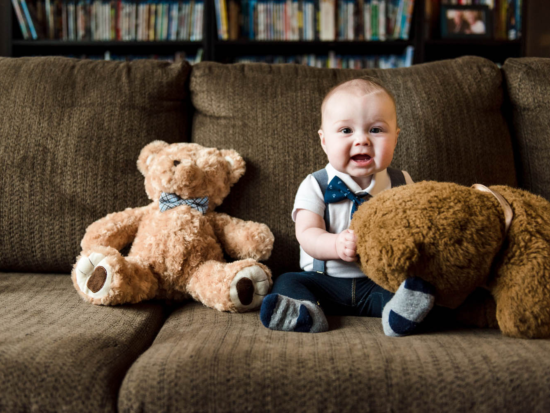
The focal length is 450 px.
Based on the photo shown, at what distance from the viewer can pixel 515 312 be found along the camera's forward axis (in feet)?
2.42

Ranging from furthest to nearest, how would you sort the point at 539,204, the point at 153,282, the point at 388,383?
the point at 153,282
the point at 539,204
the point at 388,383

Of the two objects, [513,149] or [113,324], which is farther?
[513,149]

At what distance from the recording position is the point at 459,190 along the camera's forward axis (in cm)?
79

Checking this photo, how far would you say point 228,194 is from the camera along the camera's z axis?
1.19 m

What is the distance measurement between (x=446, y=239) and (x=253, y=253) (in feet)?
1.56

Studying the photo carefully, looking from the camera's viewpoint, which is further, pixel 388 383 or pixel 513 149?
pixel 513 149

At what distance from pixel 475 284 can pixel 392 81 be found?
71 cm

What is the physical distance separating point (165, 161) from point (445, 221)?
64 centimetres

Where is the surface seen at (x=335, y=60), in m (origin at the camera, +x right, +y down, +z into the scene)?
(0.35, -0.86, 2.69)

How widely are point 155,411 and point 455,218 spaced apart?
538 mm

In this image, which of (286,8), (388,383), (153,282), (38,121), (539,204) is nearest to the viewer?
(388,383)

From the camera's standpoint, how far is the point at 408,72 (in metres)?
1.31

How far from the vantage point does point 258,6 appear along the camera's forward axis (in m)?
2.57

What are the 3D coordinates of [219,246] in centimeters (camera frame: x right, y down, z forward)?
(-13, 10, 110)

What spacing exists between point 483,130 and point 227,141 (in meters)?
0.69

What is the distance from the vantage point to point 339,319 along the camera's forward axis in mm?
930

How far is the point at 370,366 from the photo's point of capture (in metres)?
0.65

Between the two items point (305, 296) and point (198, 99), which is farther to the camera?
point (198, 99)

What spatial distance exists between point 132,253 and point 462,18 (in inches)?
92.7

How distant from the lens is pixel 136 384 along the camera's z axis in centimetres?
64

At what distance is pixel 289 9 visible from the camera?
8.43 feet

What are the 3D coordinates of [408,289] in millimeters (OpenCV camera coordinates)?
(222, 139, 765)
